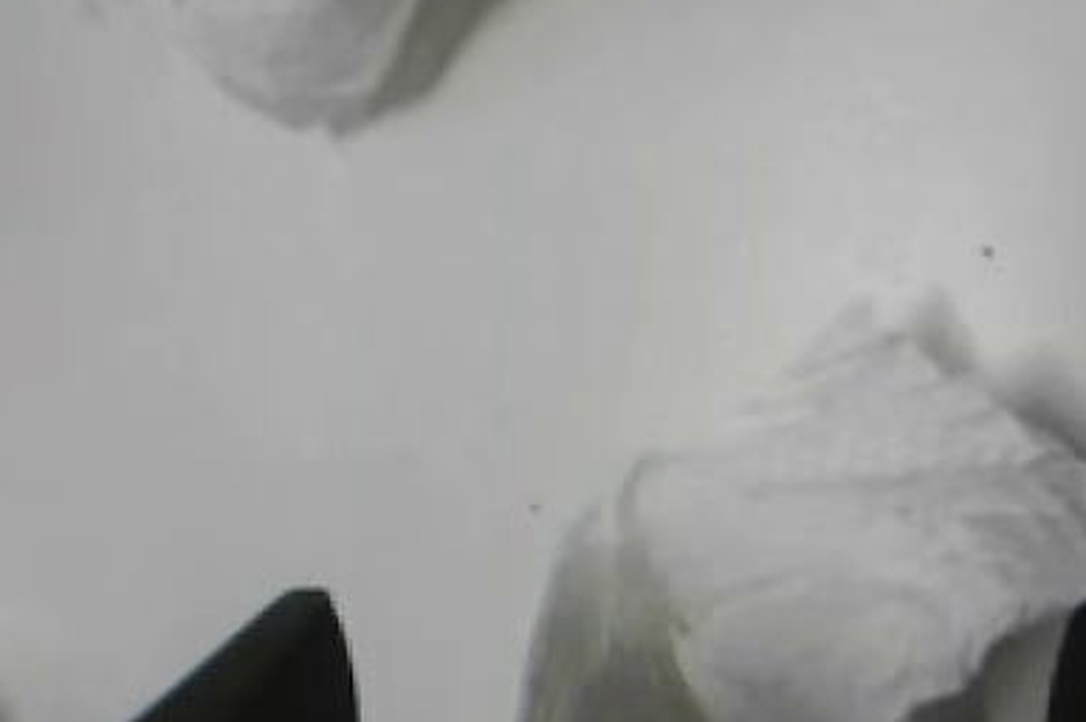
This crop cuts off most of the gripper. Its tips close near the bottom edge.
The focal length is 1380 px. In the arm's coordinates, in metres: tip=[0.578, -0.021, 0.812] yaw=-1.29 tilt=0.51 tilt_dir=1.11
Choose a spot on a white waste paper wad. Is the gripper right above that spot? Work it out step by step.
White waste paper wad: pixel (785, 585)
Where the gripper would land: (808, 619)
Offset right in the picture ≈ -0.003 m
Offset up in the picture ≈ 0.004 m
Picture right, in the arm's axes = (cos(yaw), sin(yaw)) = (cos(-1.29), sin(-1.29)) = (0.277, -0.961)
Picture up, in the arm's axes = (-sin(yaw), cos(yaw)) = (0.961, 0.277)
Move = offset right × picture right + offset up × picture up = -0.003 × (0.277, -0.961) + 0.004 × (0.961, 0.277) = (0.003, 0.004) m
Goal = tip + move = (0.578, -0.021) + (0.003, 0.004) = (0.581, -0.017) m
Distance to move = √(0.003² + 0.004²) = 0.005 m
Lined up (within 0.02 m)? 0.005 < 0.02, so yes
